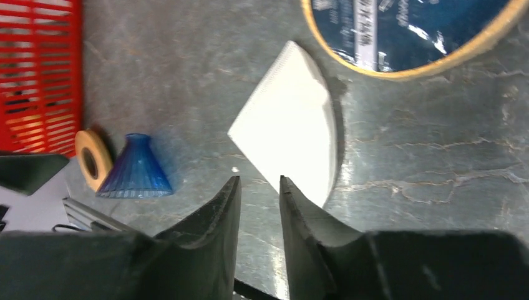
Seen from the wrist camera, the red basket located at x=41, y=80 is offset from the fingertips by 33.5 cm to the left.
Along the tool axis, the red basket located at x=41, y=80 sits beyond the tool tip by 26.2 cm.
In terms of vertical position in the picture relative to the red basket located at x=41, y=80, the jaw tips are further down.
